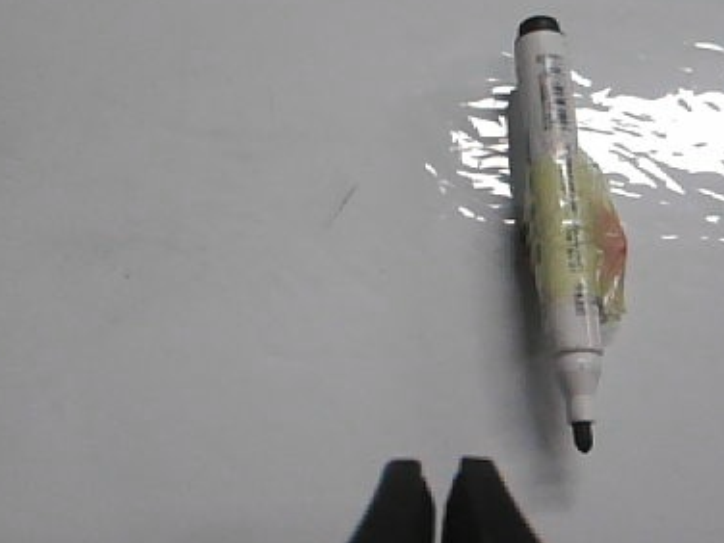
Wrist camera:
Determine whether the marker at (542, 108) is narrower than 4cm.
Yes
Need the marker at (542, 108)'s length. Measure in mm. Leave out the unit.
126
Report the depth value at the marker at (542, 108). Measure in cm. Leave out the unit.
27.1
